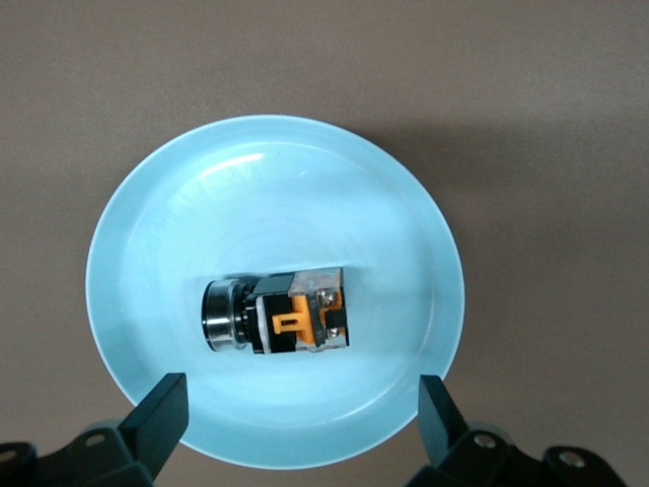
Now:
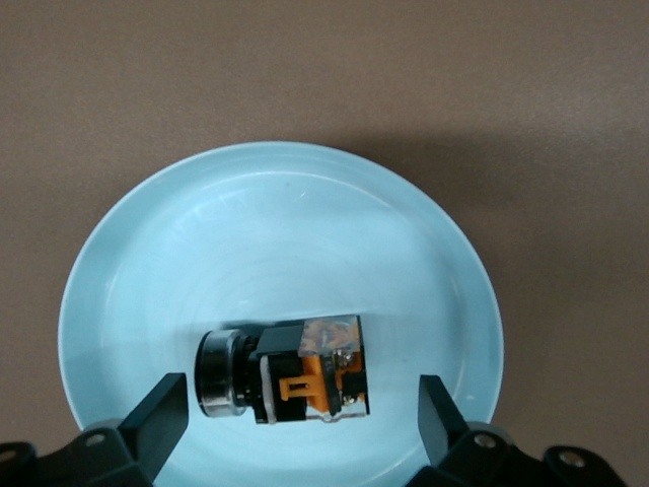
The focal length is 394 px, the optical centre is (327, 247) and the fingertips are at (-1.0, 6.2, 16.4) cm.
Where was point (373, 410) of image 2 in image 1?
[352, 342]
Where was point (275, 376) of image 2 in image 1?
[269, 313]
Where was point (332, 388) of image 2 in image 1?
[317, 323]
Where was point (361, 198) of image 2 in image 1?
[345, 165]
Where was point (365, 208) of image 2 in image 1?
[348, 175]
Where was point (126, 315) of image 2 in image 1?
[141, 270]
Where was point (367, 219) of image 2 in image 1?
[350, 185]
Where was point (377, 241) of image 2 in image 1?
[358, 204]
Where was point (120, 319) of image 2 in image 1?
[136, 273]
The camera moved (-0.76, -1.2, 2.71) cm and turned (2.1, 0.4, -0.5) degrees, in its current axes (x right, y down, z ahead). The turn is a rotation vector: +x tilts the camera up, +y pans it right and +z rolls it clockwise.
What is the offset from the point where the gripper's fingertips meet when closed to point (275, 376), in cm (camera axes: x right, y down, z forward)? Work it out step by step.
Same point in image 1: (269, 313)
Lens distortion: small
With the camera's turn undone = (269, 313) rotated by (-2.1, -0.4, 0.5) degrees = (265, 327)
Shift in y = 327 - 376 = -49 px
Pixels from centre = 327 - 247 = 80 px
Depth = (focal length · move down - pixels from centre · move ahead) / shift = (394 · (-1.2) - 80 · 2.71) / (-49) = (-472.8 - 216.8) / (-49) = -689.6 / (-49) = 14.1 cm
Right of the camera = (x - centre x) · depth / focal length = (275 - 327) · 14.1 / 394 = -1.9 cm
Down from the camera = (y - centre y) · depth / focal length = (376 - 247) · 14.1 / 394 = 4.6 cm
Offset = (right, down, depth) - fingertips = (-1.9, 4.6, 14.1) - (-1.0, 6.2, 16.4) = (-0.9, -1.6, -2.3) cm
If I closed now, would that point be between the fingertips? no
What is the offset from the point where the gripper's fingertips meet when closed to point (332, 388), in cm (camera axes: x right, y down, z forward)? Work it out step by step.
Same point in image 1: (317, 323)
Lens distortion: small
With the camera's turn undone = (317, 323) rotated by (-2.1, -0.4, 0.5) degrees = (313, 338)
Shift in y = 338 - 388 = -50 px
Pixels from centre = 338 - 247 = 91 px
Depth = (focal length · move down - pixels from centre · move ahead) / shift = (394 · (-1.2) - 91 · 2.71) / (-50) = (-472.8 - 246.61) / (-50) = -719.41 / (-50) = 14.4 cm
Right of the camera = (x - centre x) · depth / focal length = (332 - 327) · 14.4 / 394 = 0.2 cm
Down from the camera = (y - centre y) · depth / focal length = (388 - 247) · 14.4 / 394 = 5.2 cm
Offset = (right, down, depth) - fingertips = (0.2, 5.2, 14.4) - (-1.0, 6.2, 16.4) = (1.2, -1.0, -2.0) cm
If I closed now, would that point be between the fingertips? maybe
